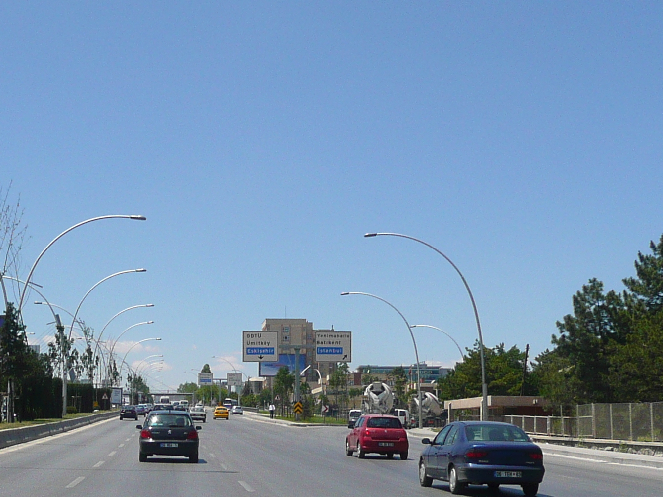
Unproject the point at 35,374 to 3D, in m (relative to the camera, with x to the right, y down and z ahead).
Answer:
(-16.91, 7.18, 58.32)

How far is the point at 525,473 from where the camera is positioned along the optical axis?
68.2 ft

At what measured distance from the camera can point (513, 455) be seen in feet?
68.4

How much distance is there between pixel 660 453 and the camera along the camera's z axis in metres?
47.6

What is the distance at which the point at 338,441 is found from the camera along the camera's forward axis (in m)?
55.5

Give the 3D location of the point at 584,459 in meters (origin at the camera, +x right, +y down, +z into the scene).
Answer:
(9.61, 8.13, 40.94)

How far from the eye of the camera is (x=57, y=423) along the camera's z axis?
184ft

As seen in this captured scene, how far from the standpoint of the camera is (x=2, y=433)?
37543 mm

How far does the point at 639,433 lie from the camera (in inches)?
2009

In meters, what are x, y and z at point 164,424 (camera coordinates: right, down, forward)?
(-4.88, 5.14, 30.06)

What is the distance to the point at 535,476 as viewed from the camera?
20.8 meters

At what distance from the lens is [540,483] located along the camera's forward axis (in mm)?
22789
